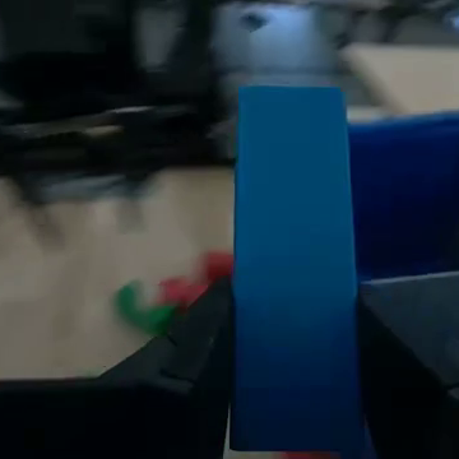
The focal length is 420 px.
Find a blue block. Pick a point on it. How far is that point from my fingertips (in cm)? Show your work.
Where the fingertips would meet: pixel (291, 301), depth: about 10.9 cm
Blue block: pixel (295, 408), depth: about 8.8 cm
Ahead = object depth - fingertip depth = 8.8 - 10.9 = -2.1 cm
Right of the fingertips: about -0.1 cm
Down from the fingertips: about 2.0 cm
Total distance = sqrt(ahead^2 + right^2 + down^2) = sqrt((-2.1)^2 + (-0.1)^2 + 2.0^2) = 2.9 cm
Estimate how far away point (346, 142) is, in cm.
10.4
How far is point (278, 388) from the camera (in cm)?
8.9
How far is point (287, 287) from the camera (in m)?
0.093
